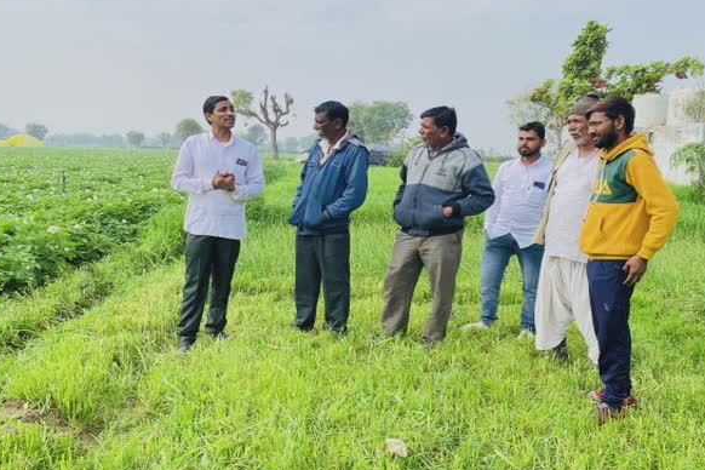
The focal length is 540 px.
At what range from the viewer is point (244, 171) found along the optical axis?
4106mm

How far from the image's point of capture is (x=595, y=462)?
2.43m

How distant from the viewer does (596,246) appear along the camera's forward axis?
291 cm

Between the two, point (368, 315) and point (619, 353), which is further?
point (368, 315)

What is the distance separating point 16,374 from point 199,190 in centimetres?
163

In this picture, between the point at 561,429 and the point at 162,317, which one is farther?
the point at 162,317

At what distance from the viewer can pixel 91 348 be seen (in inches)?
141

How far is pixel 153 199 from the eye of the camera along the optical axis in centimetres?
1106

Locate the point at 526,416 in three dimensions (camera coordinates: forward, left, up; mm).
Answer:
(2815, -920, -959)

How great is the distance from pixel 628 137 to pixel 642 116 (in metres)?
18.9

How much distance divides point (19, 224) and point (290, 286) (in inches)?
130

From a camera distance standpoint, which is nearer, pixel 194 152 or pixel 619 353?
pixel 619 353

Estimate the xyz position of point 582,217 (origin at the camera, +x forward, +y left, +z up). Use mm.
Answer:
(3419, -1468, 112)

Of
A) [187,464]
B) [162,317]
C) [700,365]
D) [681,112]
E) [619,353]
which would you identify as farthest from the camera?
[681,112]

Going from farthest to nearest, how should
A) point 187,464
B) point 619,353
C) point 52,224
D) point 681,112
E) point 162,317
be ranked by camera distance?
point 681,112 → point 52,224 → point 162,317 → point 619,353 → point 187,464

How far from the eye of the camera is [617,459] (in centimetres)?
243

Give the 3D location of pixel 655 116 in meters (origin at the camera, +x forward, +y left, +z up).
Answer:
(18.85, -10.67, 4.15)

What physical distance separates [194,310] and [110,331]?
72 centimetres

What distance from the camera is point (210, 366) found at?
132 inches

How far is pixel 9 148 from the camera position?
57419 millimetres

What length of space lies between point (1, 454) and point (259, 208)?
24.7 ft

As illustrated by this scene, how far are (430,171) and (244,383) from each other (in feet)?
6.55

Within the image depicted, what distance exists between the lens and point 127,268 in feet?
21.0
